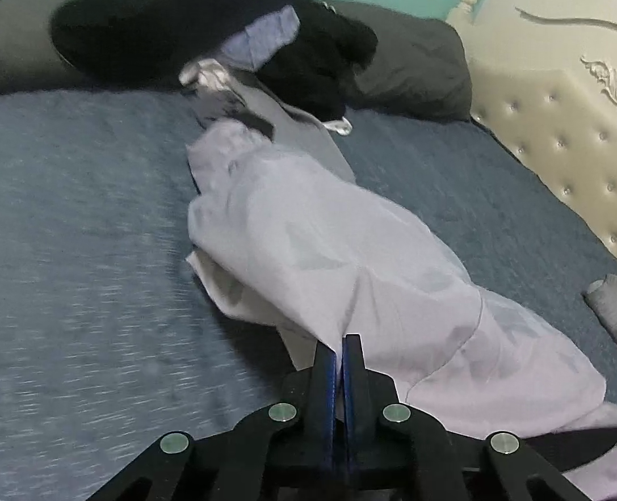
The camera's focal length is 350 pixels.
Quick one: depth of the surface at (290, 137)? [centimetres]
Roughly 58.3 centimetres.
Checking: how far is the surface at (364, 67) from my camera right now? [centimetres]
Close to 75.0 centimetres.
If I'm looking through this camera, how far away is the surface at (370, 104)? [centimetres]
It's 81.6 centimetres away.
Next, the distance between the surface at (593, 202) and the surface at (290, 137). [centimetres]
Around 82.2 centimetres.
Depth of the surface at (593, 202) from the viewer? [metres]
The surface at (593, 202) sits about 0.712 metres away.
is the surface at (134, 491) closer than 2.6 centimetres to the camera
No.
